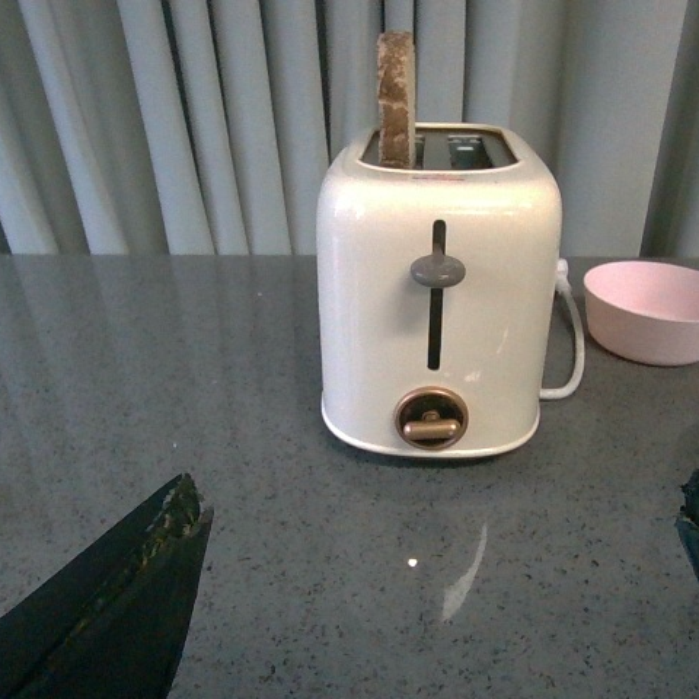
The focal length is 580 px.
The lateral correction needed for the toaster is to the right.
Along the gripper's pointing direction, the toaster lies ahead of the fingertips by 17.5 centimeters.
